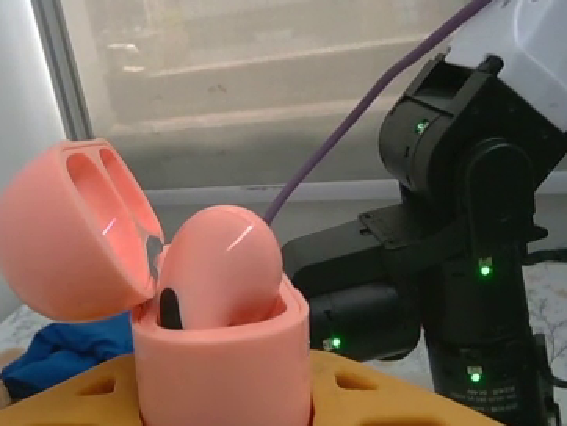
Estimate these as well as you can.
The open charging case seen at (220, 387) is how far from the camera?
(A) 17.2 centimetres
(B) 27.6 centimetres
(C) 10.7 centimetres
(D) 6.7 centimetres
(D)
distance the open charging case seen at (220, 387) and the surface at (90, 241)
2.1 centimetres
Estimate the real-world distance between the surface at (448, 101) and the surface at (483, 235).
(A) 4.6 centimetres
(B) 6.7 centimetres
(C) 2.2 centimetres
(D) 3.2 centimetres
(B)
Is the surface at (483, 235) less than 60 centimetres from the camera?
(A) No
(B) Yes
(B)
From where this photo was taken, how far away is the surface at (282, 295)?
(A) 16.7 centimetres
(B) 77.2 centimetres
(C) 7.7 centimetres
(D) 35.9 centimetres
(C)
Need to know if the surface at (90, 241) is further from the camera than the surface at (448, 101).
(A) No
(B) Yes
(A)
